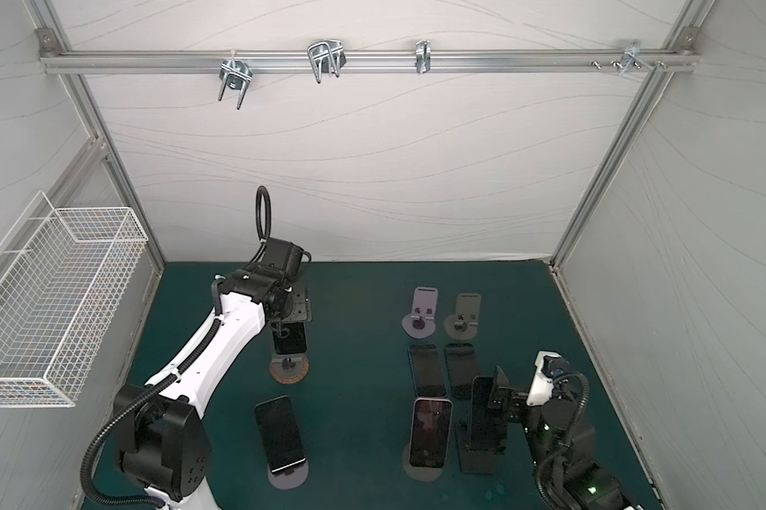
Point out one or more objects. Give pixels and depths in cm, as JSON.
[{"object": "front left phone", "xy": [284, 447], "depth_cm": 79.8}, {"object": "phone from grey stand", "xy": [458, 355], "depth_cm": 103.7}, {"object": "phone on lilac stand", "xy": [429, 377], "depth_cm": 99.3}, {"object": "front middle grey stand", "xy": [426, 474], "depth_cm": 85.2}, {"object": "front left grey stand", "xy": [291, 479], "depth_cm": 84.9}]
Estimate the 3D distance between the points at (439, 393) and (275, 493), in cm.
41.6
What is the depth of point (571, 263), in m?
1.242
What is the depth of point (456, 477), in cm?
85.0
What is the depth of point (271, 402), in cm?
77.6
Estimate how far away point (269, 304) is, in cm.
61.6
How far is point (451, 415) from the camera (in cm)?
77.8
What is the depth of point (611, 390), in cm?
103.6
